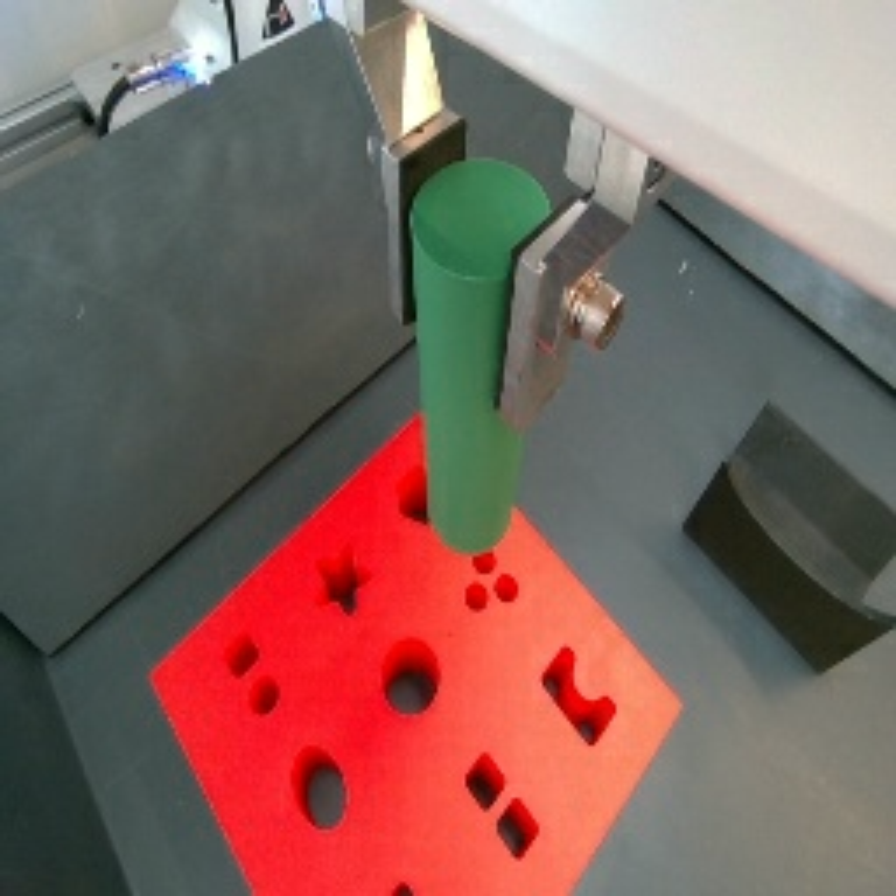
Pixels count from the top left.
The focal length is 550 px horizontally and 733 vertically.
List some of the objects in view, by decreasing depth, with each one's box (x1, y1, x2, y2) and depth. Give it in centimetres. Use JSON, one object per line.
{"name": "black curved block", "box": [686, 406, 896, 672], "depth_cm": 43.5}
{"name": "red board with holes", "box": [154, 424, 679, 896], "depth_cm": 32.5}

